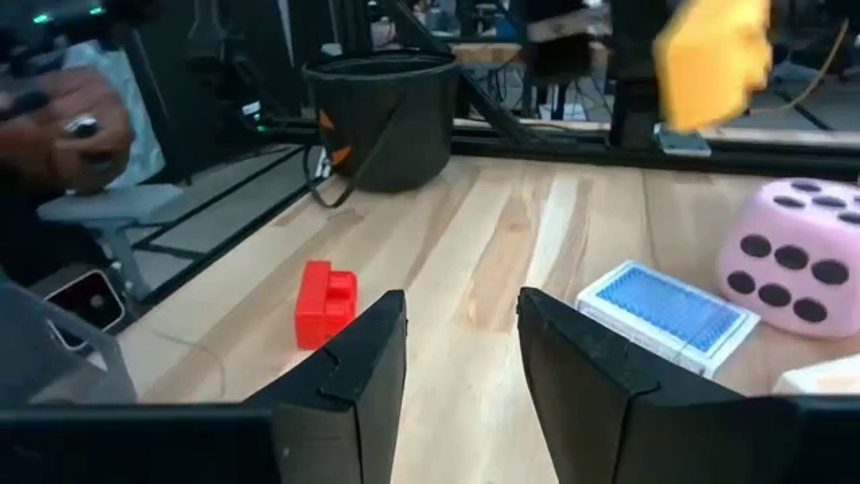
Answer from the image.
[request] quick one: x, y, z of the pink die from the camera in cm? axes x right, y down, z forward.
[reply] (22.0, 0.9, 26.3)
